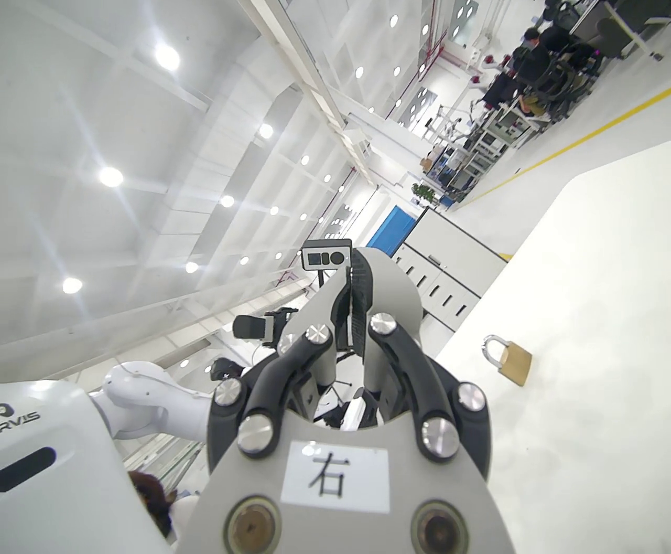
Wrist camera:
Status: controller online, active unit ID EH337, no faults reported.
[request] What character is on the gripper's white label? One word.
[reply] 右
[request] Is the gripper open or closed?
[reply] It looks closed.
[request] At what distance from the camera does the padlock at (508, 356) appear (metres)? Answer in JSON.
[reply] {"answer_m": 0.31}
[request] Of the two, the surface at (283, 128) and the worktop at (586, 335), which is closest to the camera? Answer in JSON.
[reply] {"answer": "worktop at (586, 335)"}
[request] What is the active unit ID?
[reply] The active unit ID is EH337.
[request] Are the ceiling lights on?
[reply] Yes, the ceiling lights are on.
